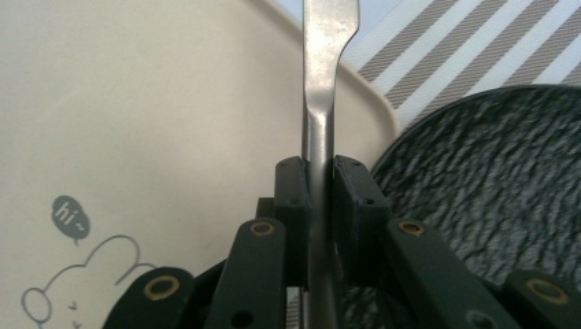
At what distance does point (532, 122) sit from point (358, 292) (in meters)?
0.13

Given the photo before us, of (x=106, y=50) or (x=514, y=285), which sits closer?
(x=514, y=285)

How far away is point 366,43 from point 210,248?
0.16 metres

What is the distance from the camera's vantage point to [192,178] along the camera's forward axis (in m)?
0.18

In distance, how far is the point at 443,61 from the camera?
0.18m

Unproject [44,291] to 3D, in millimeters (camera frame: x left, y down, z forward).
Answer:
(143, 74, 172)

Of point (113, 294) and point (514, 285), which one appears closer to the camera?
point (514, 285)

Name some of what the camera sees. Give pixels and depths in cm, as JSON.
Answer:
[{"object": "dark round speech bubble", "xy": [70, 220], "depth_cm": 18.0}]

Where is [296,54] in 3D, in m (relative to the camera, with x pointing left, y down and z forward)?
(-0.004, -0.070, 0.191)

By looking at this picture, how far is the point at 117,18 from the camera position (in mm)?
209

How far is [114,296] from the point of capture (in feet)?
0.55

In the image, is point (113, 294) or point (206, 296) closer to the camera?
point (206, 296)

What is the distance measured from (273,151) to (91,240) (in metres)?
0.12

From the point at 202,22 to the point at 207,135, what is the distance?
0.08m

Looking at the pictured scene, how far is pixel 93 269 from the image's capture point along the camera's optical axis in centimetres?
17.3

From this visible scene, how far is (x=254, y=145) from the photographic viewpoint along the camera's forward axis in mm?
181

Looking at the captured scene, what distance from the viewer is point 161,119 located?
0.622 ft

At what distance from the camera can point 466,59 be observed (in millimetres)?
184
